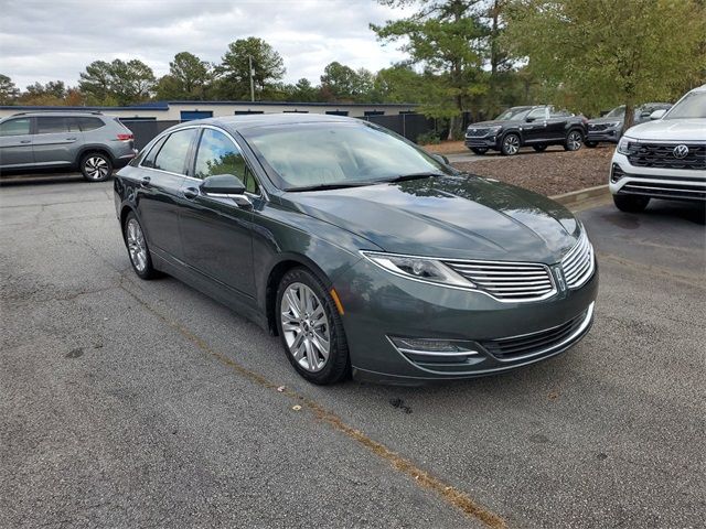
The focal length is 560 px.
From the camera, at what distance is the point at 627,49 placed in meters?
11.3

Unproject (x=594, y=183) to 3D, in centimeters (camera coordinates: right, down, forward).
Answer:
(426, -143, 988)

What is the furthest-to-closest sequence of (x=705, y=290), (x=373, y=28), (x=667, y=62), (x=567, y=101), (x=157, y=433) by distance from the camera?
(x=373, y=28)
(x=567, y=101)
(x=667, y=62)
(x=705, y=290)
(x=157, y=433)

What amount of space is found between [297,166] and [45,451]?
2.27 meters

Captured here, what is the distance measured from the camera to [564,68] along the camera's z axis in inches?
485

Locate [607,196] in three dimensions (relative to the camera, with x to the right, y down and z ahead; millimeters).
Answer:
(4298, -1147, 9445)

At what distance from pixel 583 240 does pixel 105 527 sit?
305cm

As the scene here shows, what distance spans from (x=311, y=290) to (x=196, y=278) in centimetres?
164

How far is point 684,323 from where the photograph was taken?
4230mm

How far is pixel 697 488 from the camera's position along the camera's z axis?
94.6 inches

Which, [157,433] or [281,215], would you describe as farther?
[281,215]

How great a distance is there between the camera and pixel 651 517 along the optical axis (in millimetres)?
2250

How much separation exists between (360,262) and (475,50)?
30707mm

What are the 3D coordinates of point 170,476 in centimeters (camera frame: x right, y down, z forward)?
(-85, 99, 259)

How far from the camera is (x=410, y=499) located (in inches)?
94.0

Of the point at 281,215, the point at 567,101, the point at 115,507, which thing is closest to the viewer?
the point at 115,507

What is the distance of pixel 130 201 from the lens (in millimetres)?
5562

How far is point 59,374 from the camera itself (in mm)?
3680

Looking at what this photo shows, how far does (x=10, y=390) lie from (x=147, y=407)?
98cm

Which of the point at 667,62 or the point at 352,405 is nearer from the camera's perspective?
the point at 352,405

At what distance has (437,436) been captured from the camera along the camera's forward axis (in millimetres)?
2852

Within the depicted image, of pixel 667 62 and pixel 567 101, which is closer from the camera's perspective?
pixel 667 62

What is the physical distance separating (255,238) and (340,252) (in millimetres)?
843
